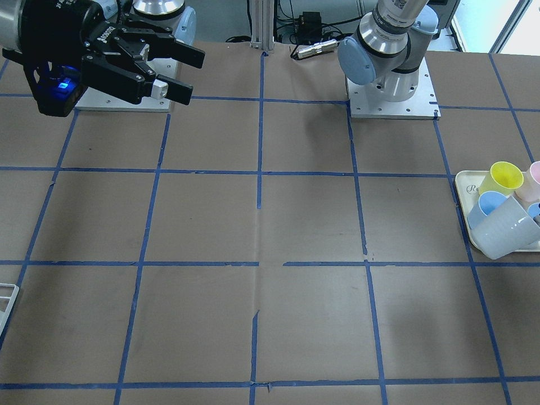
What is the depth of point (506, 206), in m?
0.58
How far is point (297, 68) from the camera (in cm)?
115.0
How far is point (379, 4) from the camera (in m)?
0.81
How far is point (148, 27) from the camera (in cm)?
47.5
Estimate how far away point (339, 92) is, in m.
1.11
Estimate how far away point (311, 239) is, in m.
0.88
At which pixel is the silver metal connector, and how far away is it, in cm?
(319, 47), 117.2 cm
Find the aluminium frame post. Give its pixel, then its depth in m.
(262, 37), 1.160 m
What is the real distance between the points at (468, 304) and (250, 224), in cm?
50.3
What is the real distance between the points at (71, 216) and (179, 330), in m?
0.37
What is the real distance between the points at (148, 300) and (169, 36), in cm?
53.4
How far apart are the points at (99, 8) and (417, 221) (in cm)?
75.7
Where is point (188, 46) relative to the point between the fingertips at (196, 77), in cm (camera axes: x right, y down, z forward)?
-1.4, -4.3, 2.0
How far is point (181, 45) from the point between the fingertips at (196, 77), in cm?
5.3
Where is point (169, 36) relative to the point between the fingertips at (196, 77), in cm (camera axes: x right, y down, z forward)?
-3.6, -5.4, 1.5
